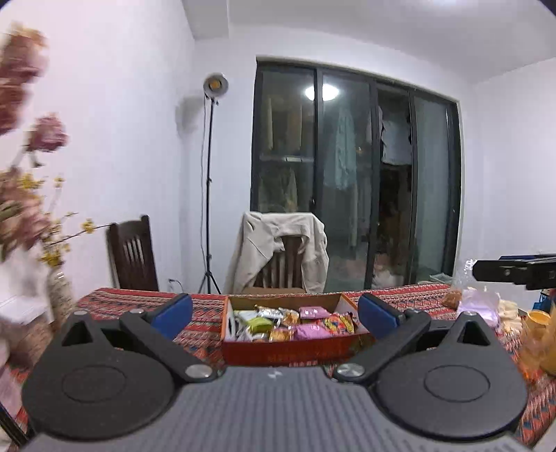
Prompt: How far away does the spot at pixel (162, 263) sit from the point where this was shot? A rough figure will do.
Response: ~5 feet.

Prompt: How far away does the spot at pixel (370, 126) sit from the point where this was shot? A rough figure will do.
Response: ~8 feet.

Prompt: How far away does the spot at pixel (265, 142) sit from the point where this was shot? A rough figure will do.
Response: ~7 feet.

